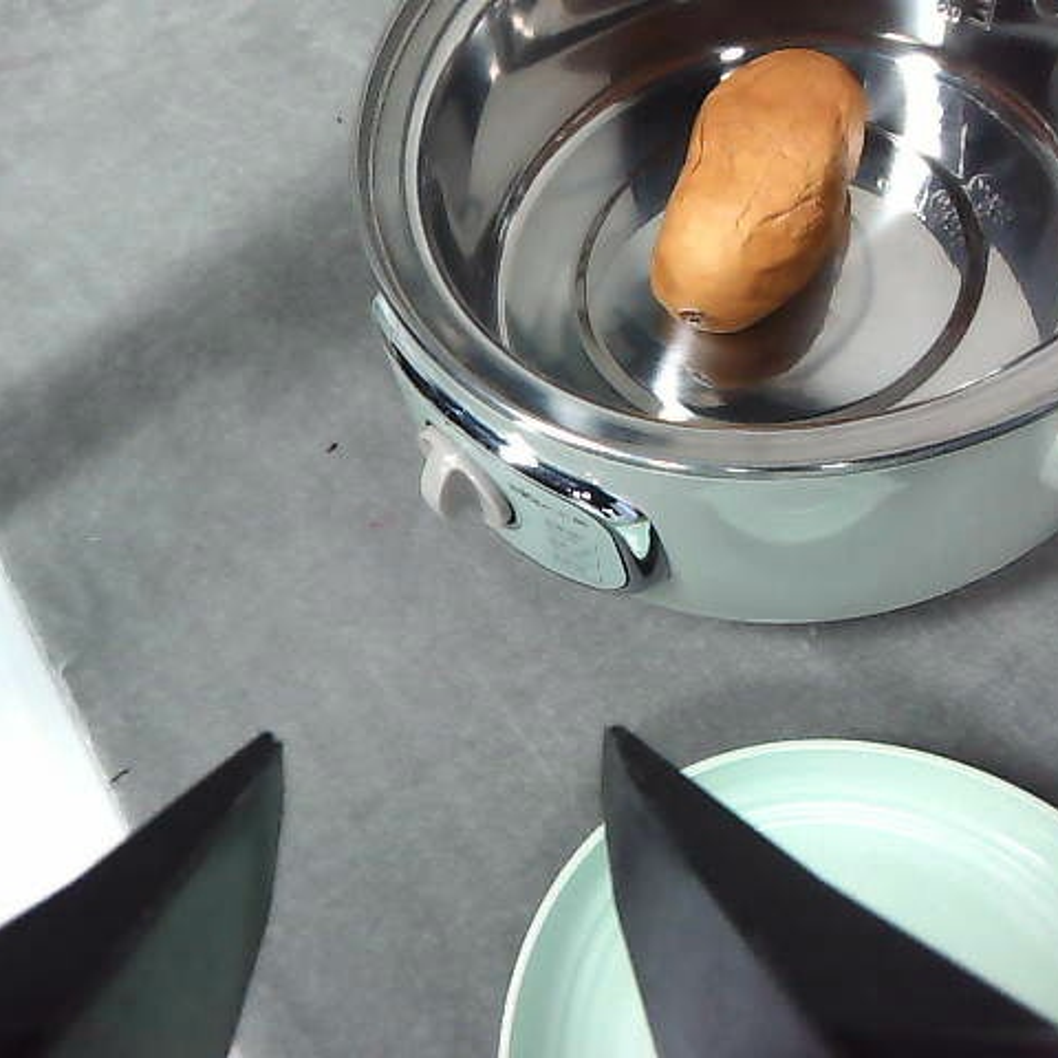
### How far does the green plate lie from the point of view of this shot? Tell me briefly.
Maybe 0.301 m.

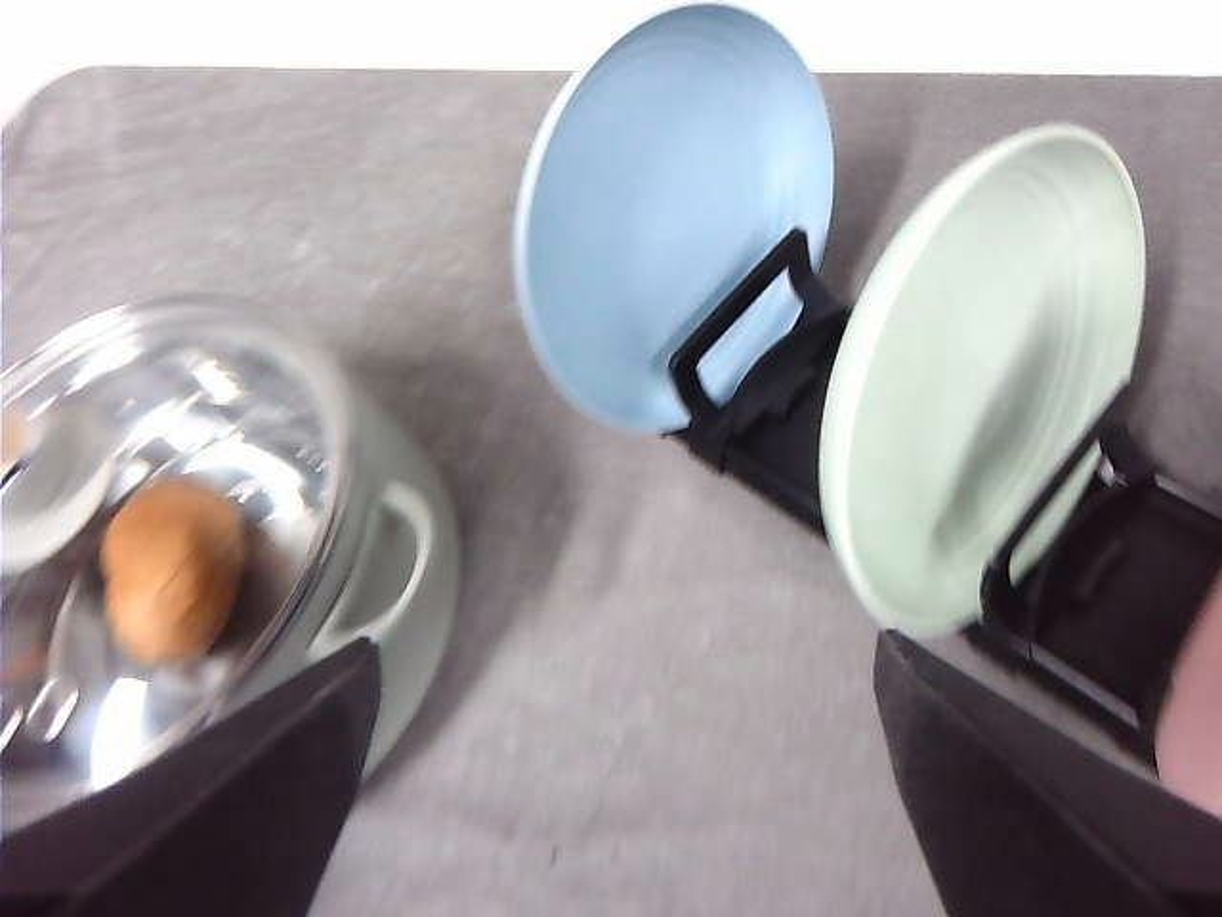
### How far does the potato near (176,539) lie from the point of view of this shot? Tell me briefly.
Maybe 0.408 m.

